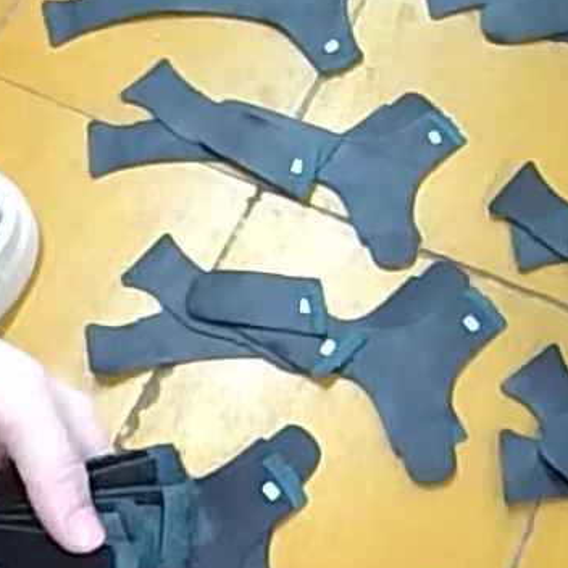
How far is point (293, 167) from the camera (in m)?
0.581
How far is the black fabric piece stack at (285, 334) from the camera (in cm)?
53.8
